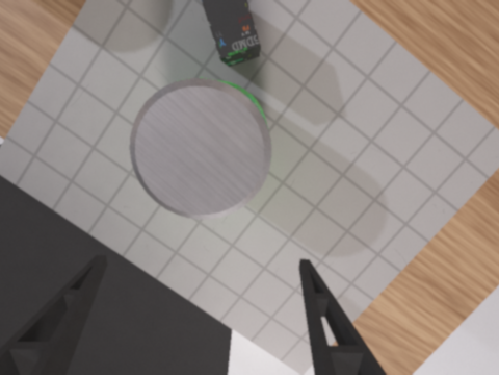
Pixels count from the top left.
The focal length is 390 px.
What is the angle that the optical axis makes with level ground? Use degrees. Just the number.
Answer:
75
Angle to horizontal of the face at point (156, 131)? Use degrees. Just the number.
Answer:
0
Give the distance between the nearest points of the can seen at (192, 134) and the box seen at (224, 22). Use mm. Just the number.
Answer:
11
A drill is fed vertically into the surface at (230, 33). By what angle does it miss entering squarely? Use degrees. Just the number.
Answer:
0
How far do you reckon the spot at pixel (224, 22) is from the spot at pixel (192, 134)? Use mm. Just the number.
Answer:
69
